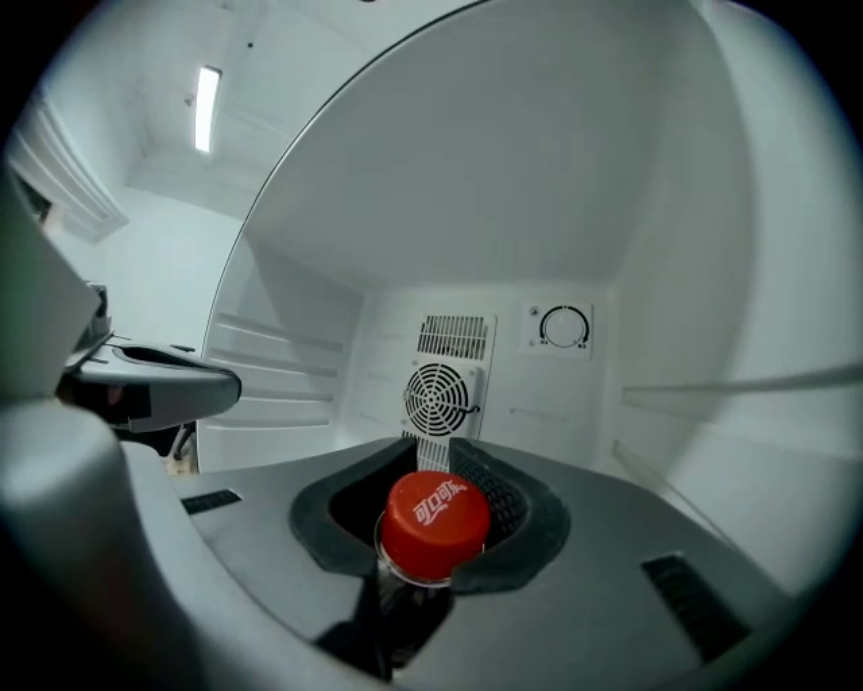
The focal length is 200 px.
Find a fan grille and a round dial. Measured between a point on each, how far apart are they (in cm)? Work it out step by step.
Fan grille: pixel (436, 394), depth ≈ 21.6 cm
Round dial: pixel (564, 327), depth ≈ 16.6 cm
Offset across the image ≈ 13.6 cm
Depth offset = 21.6 − 16.6 = 5.0 cm
Total distance = √(offset across the image² + depth offset²) = √(13.6² + 5.0²) = 14.5 cm
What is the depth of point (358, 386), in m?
0.295
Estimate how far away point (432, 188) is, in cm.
10.7
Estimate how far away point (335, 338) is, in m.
0.292
